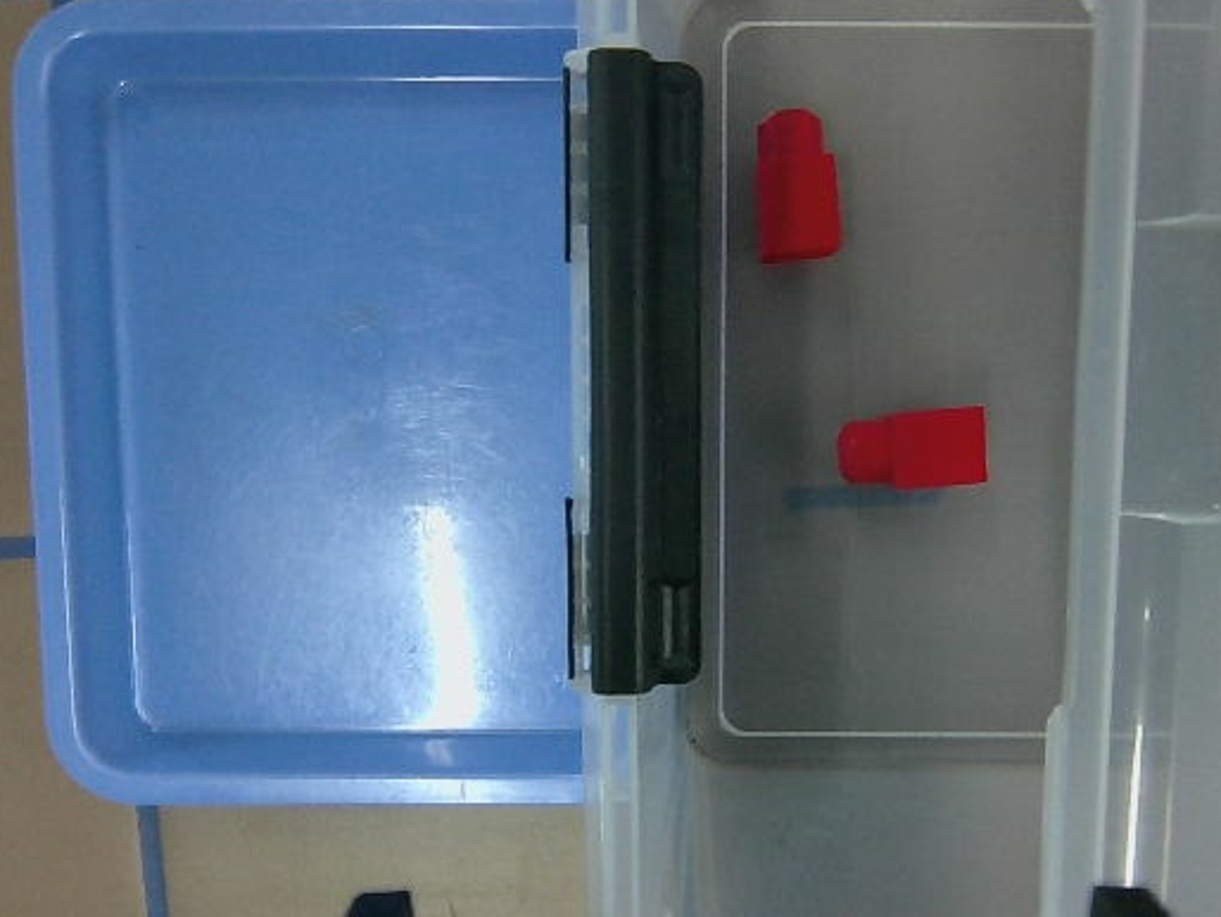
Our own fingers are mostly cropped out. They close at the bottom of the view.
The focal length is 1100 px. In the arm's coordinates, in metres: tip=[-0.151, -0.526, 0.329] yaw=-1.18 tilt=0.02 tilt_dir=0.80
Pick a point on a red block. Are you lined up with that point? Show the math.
Red block: at (908, 450)
Going straight down, the gripper lands at: (707, 566)
Offset right in the picture ~ 0.081 m
Offset up in the picture ~ 0.052 m
Picture right, in the arm's axes = (cos(yaw), sin(yaw)) = (cos(-1.18), sin(-1.18)) = (0.381, -0.925)
Picture up, in the arm's axes = (-sin(yaw), cos(yaw)) = (0.925, 0.381)
Move = offset right * picture right + offset up * picture up = 0.081 * (0.381, -0.925) + 0.052 * (0.925, 0.381) = (0.079, -0.055) m
Goal = tip + move = (-0.151, -0.526) + (0.079, -0.055) = (-0.072, -0.581) m
Distance to move = sqrt(0.079**2 + (-0.055)**2) = 0.096 m
Lined up (within 0.02 m)? 0.096 >= 0.02, so no
